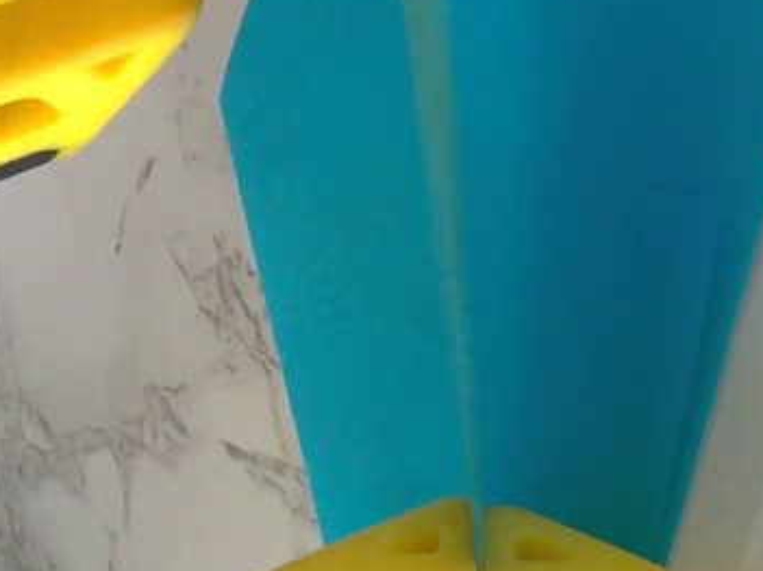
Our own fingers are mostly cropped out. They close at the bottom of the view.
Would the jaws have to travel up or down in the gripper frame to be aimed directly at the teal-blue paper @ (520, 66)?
up

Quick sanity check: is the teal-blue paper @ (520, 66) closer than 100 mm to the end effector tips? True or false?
true

